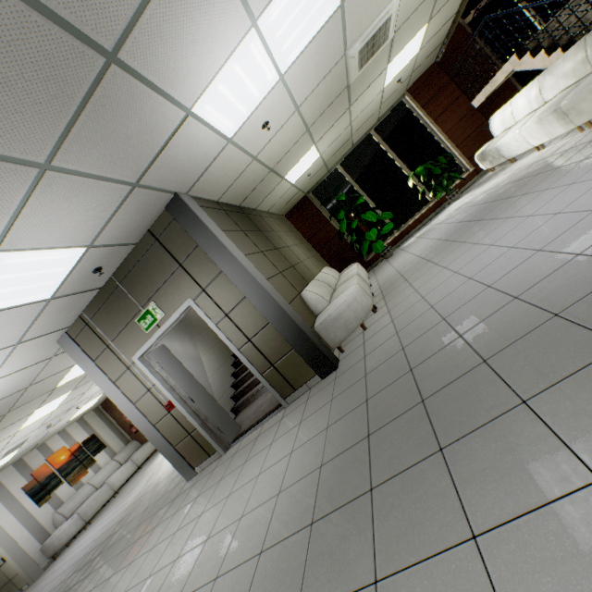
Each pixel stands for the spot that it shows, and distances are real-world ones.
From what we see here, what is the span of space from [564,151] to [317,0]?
424 cm

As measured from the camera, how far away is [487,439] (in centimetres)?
150

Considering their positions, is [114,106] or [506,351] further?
[114,106]

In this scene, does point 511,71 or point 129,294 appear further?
point 511,71

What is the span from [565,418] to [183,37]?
11.4ft

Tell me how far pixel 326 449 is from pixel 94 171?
330 cm

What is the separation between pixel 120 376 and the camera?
497 cm

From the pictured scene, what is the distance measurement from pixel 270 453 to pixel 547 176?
17.3 ft

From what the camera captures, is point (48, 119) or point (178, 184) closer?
point (48, 119)

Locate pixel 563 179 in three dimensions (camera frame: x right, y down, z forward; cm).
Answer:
(327, -142, 361)

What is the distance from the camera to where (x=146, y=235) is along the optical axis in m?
4.32

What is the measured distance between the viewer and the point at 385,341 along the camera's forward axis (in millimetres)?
3627

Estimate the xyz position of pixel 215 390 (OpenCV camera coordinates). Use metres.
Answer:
(-1.85, 2.16, 6.75)

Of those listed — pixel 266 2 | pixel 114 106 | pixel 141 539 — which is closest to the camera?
pixel 114 106

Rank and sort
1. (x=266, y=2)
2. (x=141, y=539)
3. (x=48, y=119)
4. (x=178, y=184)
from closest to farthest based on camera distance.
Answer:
(x=48, y=119) < (x=266, y=2) < (x=178, y=184) < (x=141, y=539)

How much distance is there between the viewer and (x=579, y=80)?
477 centimetres

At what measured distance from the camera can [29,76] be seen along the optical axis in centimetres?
182

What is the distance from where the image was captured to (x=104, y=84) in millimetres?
2193

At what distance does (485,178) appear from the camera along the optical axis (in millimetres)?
7746

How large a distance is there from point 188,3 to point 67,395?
9699 millimetres

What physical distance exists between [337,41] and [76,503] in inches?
591

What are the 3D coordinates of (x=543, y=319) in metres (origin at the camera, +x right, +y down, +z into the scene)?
(1.59, 0.15, 1.91)

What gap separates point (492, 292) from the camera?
2666 mm
